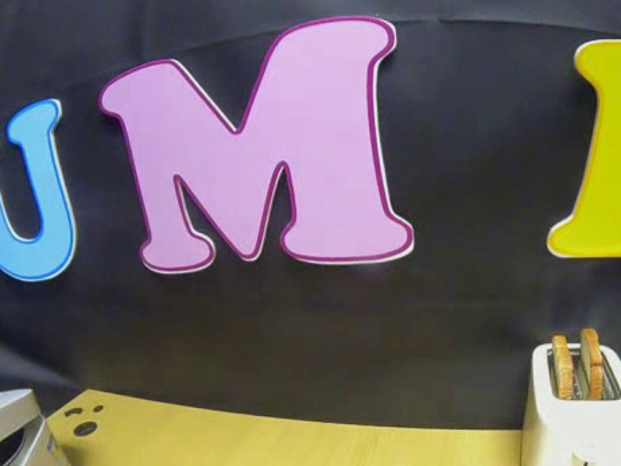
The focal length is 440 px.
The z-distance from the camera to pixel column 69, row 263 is 58.7 cm.
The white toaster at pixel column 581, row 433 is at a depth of 31.0 cm.
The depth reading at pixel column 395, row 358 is 52.7 cm.
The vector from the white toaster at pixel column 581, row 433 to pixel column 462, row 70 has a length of 42.0 cm.
